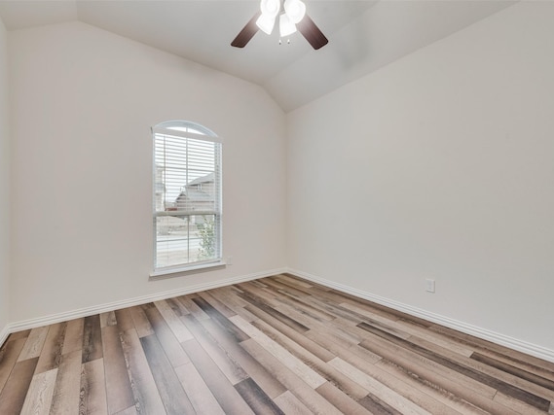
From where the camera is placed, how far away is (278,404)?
4.92 ft

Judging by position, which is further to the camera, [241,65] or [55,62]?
[241,65]

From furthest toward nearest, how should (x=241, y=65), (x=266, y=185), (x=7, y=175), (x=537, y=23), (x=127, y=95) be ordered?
(x=266, y=185) > (x=241, y=65) > (x=127, y=95) > (x=7, y=175) > (x=537, y=23)

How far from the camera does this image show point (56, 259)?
2.59 metres

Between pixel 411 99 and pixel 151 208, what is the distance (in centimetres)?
316

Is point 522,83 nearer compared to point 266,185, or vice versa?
point 522,83

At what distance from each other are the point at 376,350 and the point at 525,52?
2.61 meters

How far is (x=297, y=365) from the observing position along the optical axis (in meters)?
1.86

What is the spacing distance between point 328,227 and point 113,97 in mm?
3058

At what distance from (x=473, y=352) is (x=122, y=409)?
8.18ft

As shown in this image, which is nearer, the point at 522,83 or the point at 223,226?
the point at 522,83

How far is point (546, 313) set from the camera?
1925 mm

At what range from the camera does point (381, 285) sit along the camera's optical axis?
300 cm

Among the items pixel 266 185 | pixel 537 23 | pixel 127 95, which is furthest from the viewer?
pixel 266 185

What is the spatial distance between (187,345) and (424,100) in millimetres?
3200

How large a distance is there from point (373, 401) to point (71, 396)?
72.1 inches

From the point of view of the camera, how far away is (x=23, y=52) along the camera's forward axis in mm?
2444

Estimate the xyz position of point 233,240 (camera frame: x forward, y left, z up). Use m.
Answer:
(3.81, 0.64, -0.49)

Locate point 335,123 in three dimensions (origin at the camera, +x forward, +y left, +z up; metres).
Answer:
(3.54, -0.81, 1.15)

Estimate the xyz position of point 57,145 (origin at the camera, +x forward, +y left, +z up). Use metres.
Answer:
(2.59, 2.18, 0.62)

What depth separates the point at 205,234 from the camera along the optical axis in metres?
3.64

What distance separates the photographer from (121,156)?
291 centimetres

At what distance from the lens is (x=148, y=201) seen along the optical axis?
10.1ft
